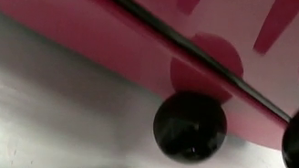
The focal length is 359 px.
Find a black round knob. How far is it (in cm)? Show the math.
Location: (191, 124)
Opposite edges: (153, 126), (225, 126)
Size in pixels = 225 − 153 = 72 px
Physical size ≈ 2.8 cm
Distance from the camera = focal length × physical size / size in pixels = 359 × 2.8 / 72 = 14.0 cm
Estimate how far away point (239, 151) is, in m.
0.236
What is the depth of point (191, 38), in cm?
9.1
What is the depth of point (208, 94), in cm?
13.4
